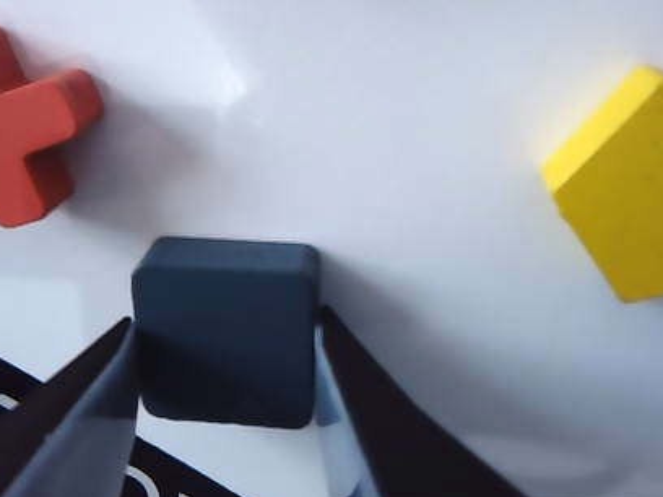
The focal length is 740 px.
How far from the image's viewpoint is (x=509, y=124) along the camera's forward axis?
0.398 ft

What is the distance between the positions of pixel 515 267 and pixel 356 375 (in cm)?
4.5

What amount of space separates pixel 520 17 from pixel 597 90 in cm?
1.7

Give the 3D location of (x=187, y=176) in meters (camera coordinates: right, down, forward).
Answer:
(-0.026, -0.013, 0.129)

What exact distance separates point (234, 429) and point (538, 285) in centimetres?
6.7

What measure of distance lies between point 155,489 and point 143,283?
11.1cm

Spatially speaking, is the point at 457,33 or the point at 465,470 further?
the point at 457,33

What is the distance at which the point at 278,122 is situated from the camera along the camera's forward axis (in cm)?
12.4

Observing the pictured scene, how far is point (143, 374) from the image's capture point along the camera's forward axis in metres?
0.12

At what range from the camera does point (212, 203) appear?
0.13 meters

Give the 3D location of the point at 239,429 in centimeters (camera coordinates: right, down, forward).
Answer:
(-1.9, 3.7, 15.3)

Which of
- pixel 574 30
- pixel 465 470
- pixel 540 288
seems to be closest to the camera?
pixel 465 470

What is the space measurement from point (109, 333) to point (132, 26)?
50mm

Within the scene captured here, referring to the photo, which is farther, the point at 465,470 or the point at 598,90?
the point at 598,90

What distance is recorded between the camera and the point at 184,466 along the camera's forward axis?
0.672 feet

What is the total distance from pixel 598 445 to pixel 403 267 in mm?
53

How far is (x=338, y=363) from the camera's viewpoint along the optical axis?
0.11 meters

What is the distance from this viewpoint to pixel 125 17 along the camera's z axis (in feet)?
0.39

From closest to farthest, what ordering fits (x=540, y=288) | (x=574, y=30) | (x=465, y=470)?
(x=465, y=470) → (x=574, y=30) → (x=540, y=288)

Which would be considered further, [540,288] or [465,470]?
[540,288]

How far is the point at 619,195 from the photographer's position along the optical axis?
0.11m

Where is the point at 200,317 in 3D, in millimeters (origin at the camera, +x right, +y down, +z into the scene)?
(-22, 11, 121)

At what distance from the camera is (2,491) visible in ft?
0.23
